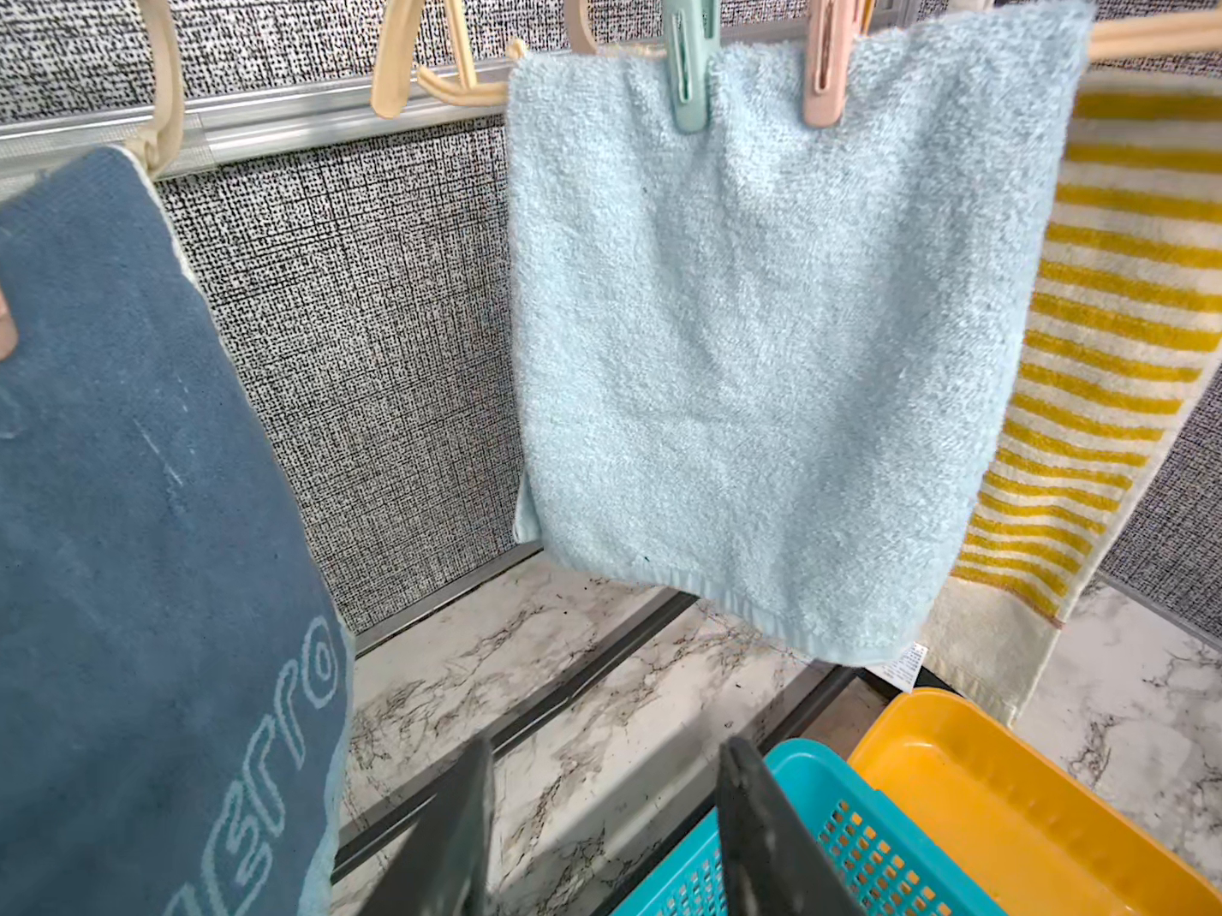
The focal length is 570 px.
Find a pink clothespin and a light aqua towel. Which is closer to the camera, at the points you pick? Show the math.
Pink clothespin: pixel (826, 33), depth ≈ 18.9 cm
Light aqua towel: pixel (775, 283), depth ≈ 23.7 cm
Depths: 18.9 < 23.7
Closer to the camera: pink clothespin
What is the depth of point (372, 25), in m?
0.407
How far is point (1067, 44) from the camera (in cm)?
17.0
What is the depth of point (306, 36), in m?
0.385
